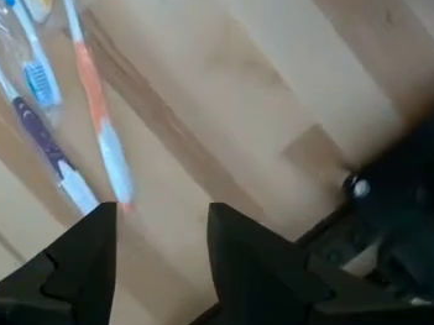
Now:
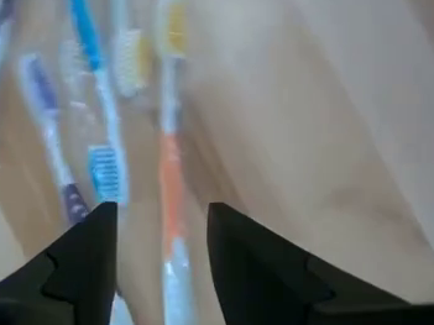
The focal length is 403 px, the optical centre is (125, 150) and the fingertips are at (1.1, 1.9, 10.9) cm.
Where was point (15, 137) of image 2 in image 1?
out of view
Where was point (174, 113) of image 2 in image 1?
[79, 26]
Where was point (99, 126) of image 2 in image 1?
[26, 48]
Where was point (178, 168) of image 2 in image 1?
[91, 65]
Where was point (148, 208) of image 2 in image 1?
[76, 100]
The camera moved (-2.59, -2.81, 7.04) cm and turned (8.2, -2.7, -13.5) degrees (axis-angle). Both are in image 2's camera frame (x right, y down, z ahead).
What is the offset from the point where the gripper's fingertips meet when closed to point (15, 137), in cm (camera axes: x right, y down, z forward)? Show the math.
Match in image 1: out of view, so can't triangulate
Depth ≈ 20.1 cm
Right of the camera = (x − centre x) × depth ÷ focal length = (15 − 125) × 20.1 ÷ 403 = -5.5 cm
Down from the camera = (y − centre y) × depth ÷ focal length = (137 − 150) × 20.1 ÷ 403 = -0.6 cm
From the fingertips = (right, down, depth) − fingertips = (-5.5, -0.6, 20.1) − (1.1, 1.9, 10.9) = (-6.6, -2.5, 9.2) cm
Would the fingertips close on that exact spot? no
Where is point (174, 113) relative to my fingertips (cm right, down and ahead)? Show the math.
Match in image 1: (79, 26)
Lens distortion: small
Corrected for the turn = (79, 26) rotated by (-8.2, 2.7, 13.5) degrees = (122, 82)
Shift in x = 122 − 174 = -52 px
Pixels from centre = 122 − 125 = -3 px
Depth = (focal length × move right − pixels from centre × move ahead) ÷ shift = (403 × (-2.59) − (-3) × 7.04) ÷ (-52) = (-1043.77 − (-21.12)) ÷ (-52) = -1022.65 ÷ (-52) = 19.7 cm
Right of the camera = (x − centre x) × depth ÷ focal length = (174 − 125) × 19.7 ÷ 403 = 2.4 cm
Down from the camera = (y − centre y) × depth ÷ focal length = (113 − 150) × 19.7 ÷ 403 = -1.8 cm
From the fingertips = (right, down, depth) − fingertips = (2.4, -1.8, 19.7) − (1.1, 1.9, 10.9) = (1.3, -3.7, 8.8) cm
Would the fingertips close on that exact spot? no
